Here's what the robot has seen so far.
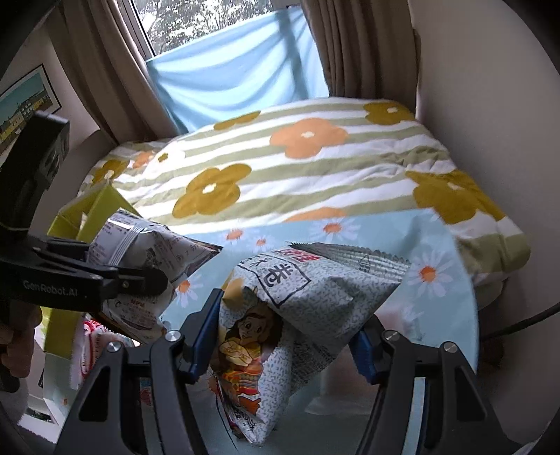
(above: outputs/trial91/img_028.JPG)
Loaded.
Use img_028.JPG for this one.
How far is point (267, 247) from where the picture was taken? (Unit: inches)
10.3 inches
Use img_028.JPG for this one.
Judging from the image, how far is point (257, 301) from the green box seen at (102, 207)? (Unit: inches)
10.3 inches
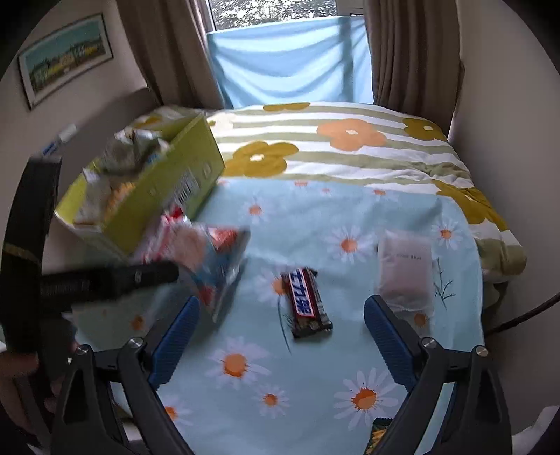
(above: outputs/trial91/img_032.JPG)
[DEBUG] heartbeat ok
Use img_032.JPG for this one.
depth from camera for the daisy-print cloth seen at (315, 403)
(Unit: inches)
6.2 inches
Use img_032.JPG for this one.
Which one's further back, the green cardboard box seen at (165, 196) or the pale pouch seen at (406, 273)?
the green cardboard box
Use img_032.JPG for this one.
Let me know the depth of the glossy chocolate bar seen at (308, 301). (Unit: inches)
8.2 inches
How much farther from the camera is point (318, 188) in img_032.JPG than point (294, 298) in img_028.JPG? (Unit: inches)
10.0 inches
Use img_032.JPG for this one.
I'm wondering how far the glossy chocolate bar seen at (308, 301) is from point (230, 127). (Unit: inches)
40.4 inches
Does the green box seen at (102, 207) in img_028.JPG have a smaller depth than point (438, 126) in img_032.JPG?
yes
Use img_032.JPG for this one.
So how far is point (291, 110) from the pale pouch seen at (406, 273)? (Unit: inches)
41.4 inches
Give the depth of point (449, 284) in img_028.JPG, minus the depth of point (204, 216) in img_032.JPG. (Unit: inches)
-6.5 inches
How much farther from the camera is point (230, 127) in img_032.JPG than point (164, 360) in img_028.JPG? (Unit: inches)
35.6 inches
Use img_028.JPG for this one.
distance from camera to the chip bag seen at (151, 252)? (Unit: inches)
5.2 inches
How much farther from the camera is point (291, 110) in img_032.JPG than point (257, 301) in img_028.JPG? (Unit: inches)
34.3 inches
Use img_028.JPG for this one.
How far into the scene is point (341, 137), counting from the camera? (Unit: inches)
26.9 inches
